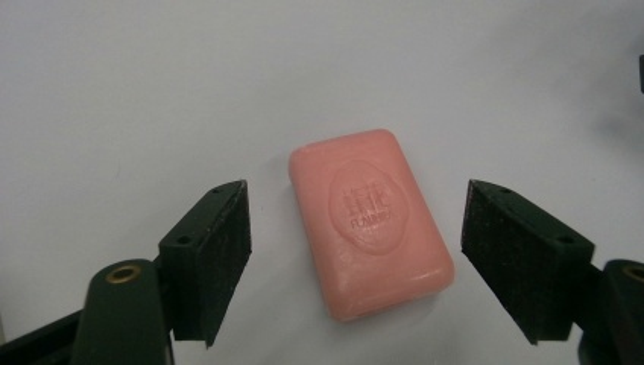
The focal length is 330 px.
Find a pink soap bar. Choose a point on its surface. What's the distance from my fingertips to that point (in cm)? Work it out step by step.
Where the fingertips would meet: at (350, 204), depth: about 11.4 cm
Pink soap bar: at (381, 254), depth: about 12.7 cm
Forward = object depth - fingertip depth = 12.7 - 11.4 = 1.3 cm
Right of the fingertips: about 1.3 cm
Down from the fingertips: about 2.0 cm
Distance = sqrt(forward^2 + right^2 + down^2) = sqrt(1.3^2 + 1.3^2 + 2.0^2) = 2.7 cm
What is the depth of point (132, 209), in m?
0.17
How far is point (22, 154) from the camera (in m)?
0.18
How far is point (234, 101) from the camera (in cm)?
19.7
